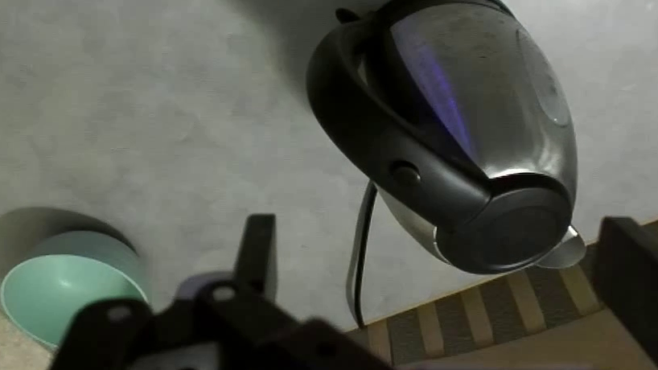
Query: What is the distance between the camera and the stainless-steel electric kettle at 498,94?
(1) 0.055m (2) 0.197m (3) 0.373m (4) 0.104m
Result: 3
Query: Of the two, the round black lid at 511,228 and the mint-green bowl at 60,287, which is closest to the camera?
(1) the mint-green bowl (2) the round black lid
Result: 2
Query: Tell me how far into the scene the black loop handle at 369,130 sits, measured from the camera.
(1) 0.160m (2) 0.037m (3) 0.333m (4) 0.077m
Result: 3
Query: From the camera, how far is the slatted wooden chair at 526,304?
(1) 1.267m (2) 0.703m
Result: 2
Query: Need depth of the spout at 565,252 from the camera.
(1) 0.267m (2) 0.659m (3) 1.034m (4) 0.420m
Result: 4
